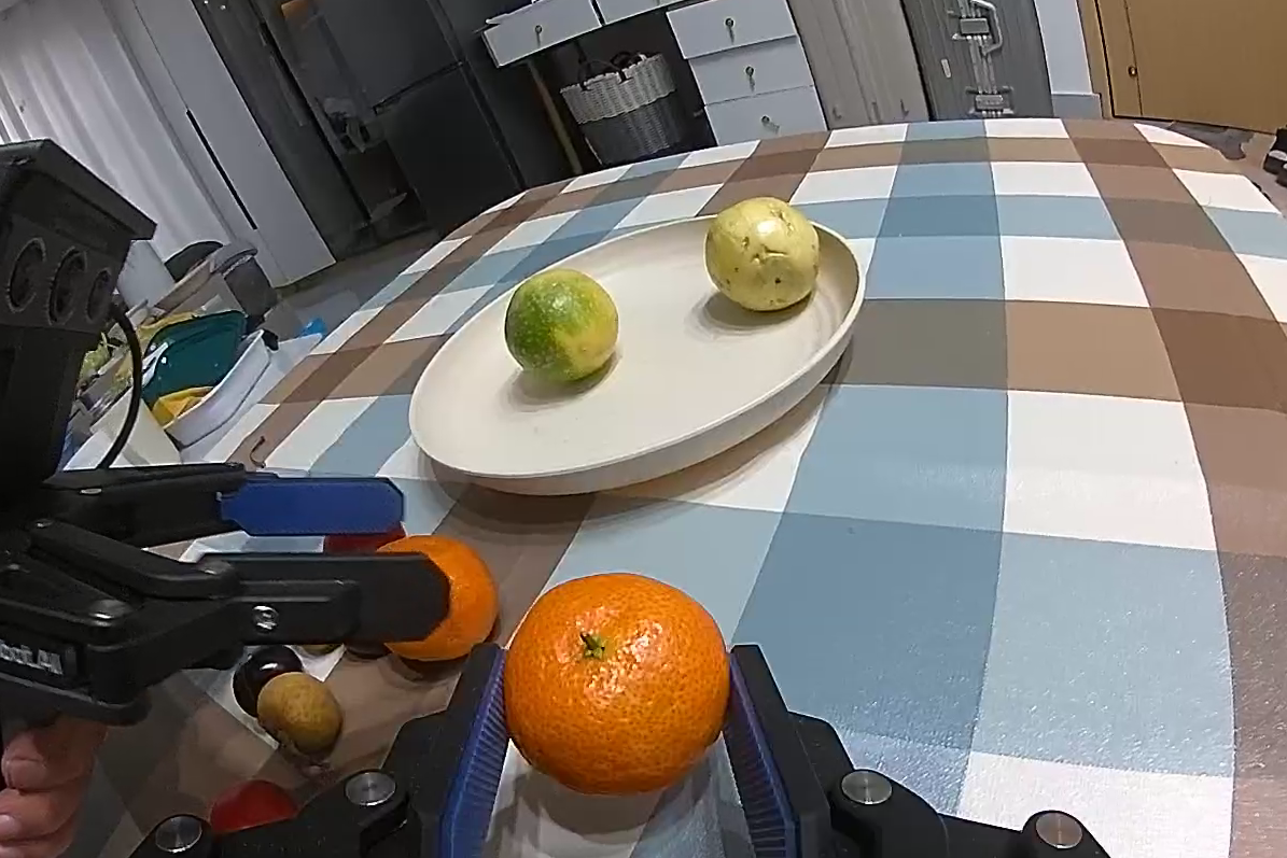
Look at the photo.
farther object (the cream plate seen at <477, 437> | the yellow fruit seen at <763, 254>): cream plate
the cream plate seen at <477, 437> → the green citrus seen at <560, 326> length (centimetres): 6.1
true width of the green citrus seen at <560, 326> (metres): 0.049
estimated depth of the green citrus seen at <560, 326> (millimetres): 254
